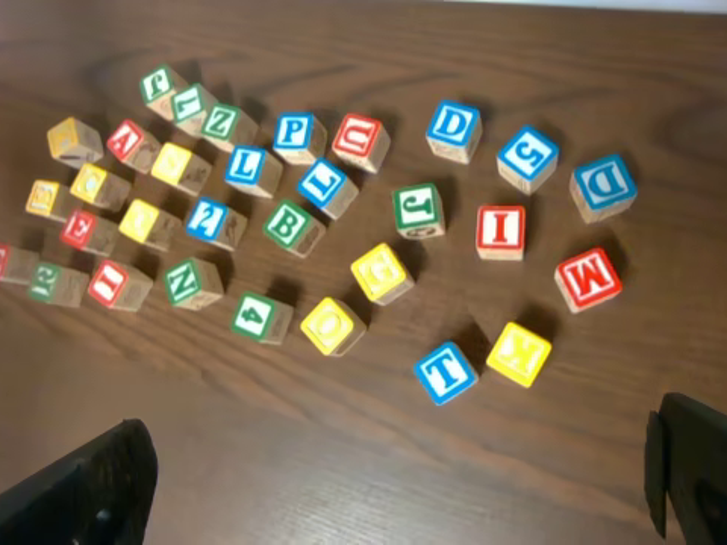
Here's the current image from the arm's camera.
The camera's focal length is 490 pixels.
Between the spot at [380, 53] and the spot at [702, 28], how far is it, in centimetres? Just about 23.6 cm.
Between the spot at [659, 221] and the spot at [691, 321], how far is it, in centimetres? Just about 6.8 cm.
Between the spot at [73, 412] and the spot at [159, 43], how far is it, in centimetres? Just about 35.1 cm.
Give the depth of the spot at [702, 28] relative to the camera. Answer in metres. Its depth is about 0.328 m.
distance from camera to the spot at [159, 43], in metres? About 0.485 m from the camera.
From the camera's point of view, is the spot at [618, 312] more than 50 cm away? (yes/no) No
